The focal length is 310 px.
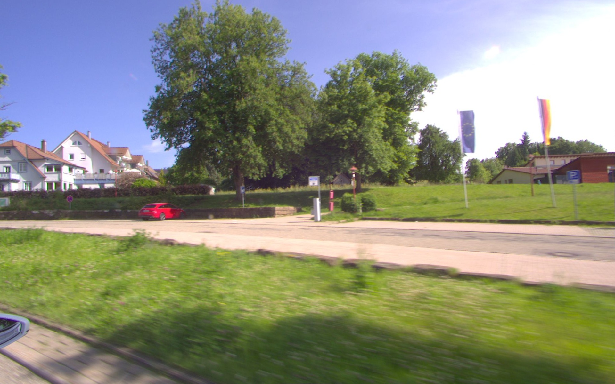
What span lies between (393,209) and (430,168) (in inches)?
2018

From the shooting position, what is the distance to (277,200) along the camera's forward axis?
32690 mm

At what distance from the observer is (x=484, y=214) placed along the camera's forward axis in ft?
70.2

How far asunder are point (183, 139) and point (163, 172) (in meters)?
49.9

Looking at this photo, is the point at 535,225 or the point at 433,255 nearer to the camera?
the point at 433,255

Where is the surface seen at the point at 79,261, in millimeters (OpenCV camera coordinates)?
(-4497, 1207, 6194)

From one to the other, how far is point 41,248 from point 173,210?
68.0ft

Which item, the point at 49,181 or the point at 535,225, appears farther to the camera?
the point at 49,181

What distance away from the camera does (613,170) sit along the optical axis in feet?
168

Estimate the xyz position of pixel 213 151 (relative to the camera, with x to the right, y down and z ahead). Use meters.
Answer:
(-9.23, -4.35, 30.61)

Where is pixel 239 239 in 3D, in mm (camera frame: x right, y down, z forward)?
(-2610, 1537, 12044)

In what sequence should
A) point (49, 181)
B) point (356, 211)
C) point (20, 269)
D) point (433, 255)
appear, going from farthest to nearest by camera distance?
point (49, 181), point (356, 211), point (433, 255), point (20, 269)

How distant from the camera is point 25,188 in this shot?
43.2 meters

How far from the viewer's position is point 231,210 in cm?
2877

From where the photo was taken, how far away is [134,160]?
76900 mm

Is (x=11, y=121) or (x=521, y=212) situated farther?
(x=521, y=212)

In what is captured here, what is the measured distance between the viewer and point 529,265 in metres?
7.27

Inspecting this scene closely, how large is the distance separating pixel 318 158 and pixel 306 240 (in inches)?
809

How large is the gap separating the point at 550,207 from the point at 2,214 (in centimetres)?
4662

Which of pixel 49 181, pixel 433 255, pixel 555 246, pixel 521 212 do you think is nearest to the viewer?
pixel 433 255

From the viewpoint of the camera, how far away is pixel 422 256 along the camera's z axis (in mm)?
8440

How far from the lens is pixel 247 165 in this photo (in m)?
27.9

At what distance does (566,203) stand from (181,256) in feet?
80.2
